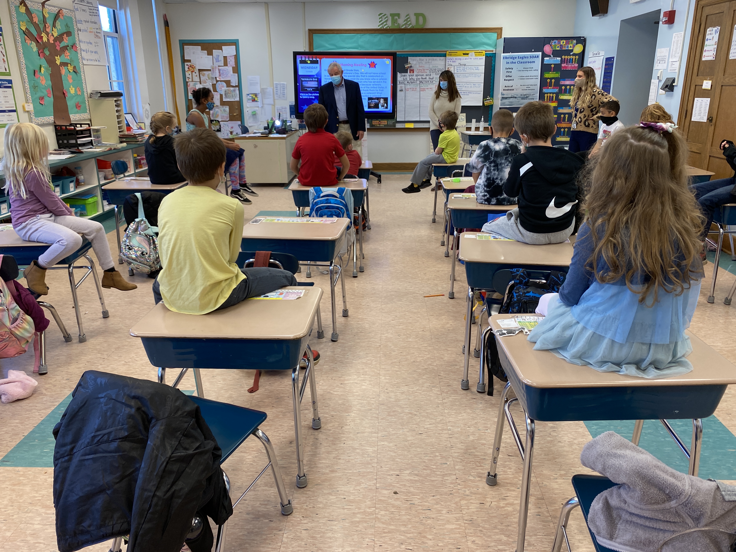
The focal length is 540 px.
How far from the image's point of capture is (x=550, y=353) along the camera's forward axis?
153cm

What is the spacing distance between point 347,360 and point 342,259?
1.61 m

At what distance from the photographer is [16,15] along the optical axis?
4.90 m

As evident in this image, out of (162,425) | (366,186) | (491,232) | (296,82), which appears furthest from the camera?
(296,82)

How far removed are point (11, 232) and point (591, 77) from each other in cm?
484

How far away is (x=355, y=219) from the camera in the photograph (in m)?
4.84

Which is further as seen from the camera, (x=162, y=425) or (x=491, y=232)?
(x=491, y=232)

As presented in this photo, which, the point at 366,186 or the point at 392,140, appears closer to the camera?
the point at 366,186

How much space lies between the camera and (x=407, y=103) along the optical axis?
8711mm

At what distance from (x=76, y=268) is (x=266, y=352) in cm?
249

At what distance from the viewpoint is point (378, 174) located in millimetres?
7727

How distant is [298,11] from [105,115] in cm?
365

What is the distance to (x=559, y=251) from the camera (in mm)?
2506

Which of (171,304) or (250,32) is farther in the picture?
(250,32)

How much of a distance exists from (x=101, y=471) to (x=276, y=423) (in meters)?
1.32

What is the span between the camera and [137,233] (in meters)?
3.96

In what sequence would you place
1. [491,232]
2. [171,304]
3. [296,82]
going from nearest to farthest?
[171,304] → [491,232] → [296,82]

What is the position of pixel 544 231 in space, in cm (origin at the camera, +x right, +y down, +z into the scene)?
(86, -22, 263)

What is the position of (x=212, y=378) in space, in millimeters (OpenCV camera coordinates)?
(-790, 519, 2738)

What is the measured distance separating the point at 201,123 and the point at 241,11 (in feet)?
9.94

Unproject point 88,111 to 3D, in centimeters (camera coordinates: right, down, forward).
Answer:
(-319, -188, 615)

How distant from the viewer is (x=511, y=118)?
12.8 feet

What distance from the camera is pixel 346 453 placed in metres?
2.13
